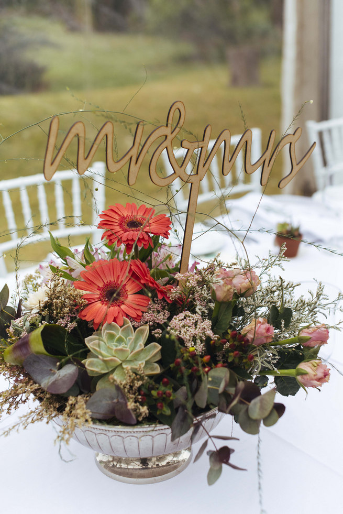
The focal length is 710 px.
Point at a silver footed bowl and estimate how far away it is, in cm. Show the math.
Pixel: (143, 448)
Opposite edges: (74, 438), (217, 424)
Span in the image = √((217 − 74)² + (438 − 424)²) = 144 px
Physical span ≈ 18.4 cm
Depth = focal length × physical span ÷ span in the image = 710 × 18.4 ÷ 144 = 90.7 cm
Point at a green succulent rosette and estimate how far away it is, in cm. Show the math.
Pixel: (120, 353)
Opposite edges: (82, 361), (159, 346)
Span in the image = √((159 − 82)² + (361 − 346)²) = 78 px
Physical span ≈ 9.9 cm
Depth = focal length × physical span ÷ span in the image = 710 × 9.9 ÷ 78 = 90.1 cm
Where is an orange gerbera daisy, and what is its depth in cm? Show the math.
Pixel: (110, 293)
Opposite edges: (85, 270), (140, 319)
Span in the image = √((140 − 85)² + (319 − 270)²) = 74 px
Physical span ≈ 9.7 cm
Depth = focal length × physical span ÷ span in the image = 710 × 9.7 ÷ 74 = 93.1 cm
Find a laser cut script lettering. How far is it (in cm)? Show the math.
Pixel: (177, 168)
Opposite edges: (45, 151), (303, 164)
Span in the image = √((303 − 45)² + (164 − 151)²) = 258 px
Physical span ≈ 33.7 cm
Depth = focal length × physical span ÷ span in the image = 710 × 33.7 ÷ 258 = 92.7 cm
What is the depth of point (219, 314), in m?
0.944
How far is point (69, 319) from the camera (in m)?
0.937
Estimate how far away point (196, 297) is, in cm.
94.6
